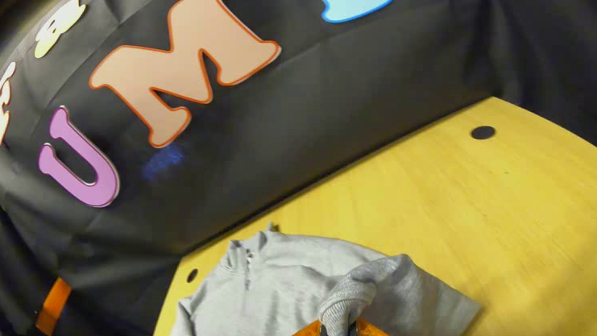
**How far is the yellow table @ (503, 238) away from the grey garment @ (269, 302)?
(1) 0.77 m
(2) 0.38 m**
2

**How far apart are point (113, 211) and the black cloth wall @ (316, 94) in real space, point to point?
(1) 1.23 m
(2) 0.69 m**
2

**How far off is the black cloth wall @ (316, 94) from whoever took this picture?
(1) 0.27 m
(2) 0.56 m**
2

